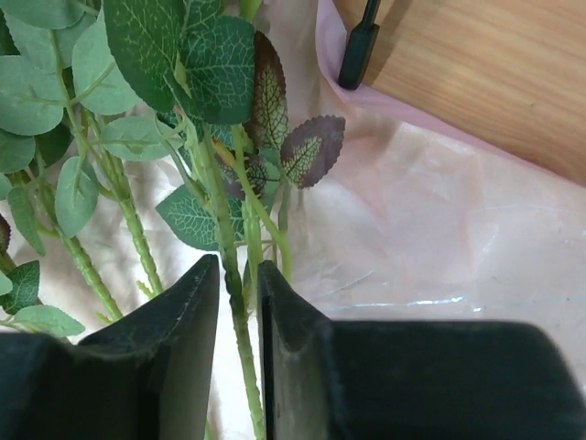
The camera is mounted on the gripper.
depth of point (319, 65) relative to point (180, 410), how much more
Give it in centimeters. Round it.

8 cm

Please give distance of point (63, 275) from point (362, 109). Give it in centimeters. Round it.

18 cm

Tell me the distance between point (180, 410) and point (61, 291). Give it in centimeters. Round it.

17 cm

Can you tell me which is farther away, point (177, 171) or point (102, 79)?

point (177, 171)

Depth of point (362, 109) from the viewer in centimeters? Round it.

15 cm

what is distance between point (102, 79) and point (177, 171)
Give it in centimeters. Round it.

5 cm

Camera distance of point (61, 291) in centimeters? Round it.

21 cm

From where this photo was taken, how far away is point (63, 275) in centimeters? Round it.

20 cm

